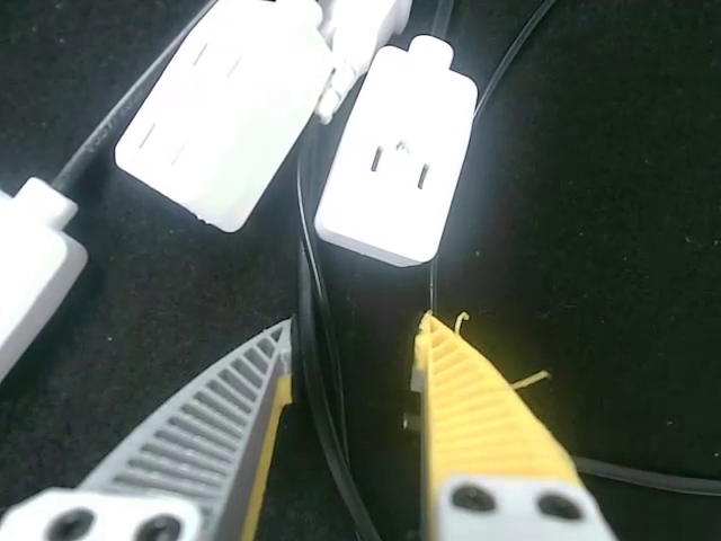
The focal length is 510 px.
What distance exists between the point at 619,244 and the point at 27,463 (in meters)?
0.175

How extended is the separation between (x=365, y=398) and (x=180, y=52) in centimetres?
10.0

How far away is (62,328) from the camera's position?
13.2 cm

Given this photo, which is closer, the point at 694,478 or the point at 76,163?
the point at 76,163

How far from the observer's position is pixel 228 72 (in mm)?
118

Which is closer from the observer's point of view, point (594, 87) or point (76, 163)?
point (76, 163)

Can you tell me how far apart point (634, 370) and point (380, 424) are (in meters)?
0.080

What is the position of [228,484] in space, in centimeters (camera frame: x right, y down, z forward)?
(-1.9, 3.6, 8.4)

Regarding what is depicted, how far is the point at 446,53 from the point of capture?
133 millimetres

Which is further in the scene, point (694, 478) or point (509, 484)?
point (694, 478)

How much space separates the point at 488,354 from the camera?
149 millimetres

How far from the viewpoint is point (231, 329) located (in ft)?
0.454

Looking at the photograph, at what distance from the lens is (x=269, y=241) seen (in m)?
0.141

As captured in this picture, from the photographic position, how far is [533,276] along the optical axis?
0.151 metres

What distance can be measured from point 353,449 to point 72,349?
0.078 m

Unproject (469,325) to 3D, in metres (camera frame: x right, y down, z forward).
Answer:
(0.035, 0.018, 0.148)

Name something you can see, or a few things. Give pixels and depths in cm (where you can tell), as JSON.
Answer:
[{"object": "thin black cable", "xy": [328, 441]}, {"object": "white outlet socket", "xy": [397, 152], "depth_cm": 12.6}]

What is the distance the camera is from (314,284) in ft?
0.460
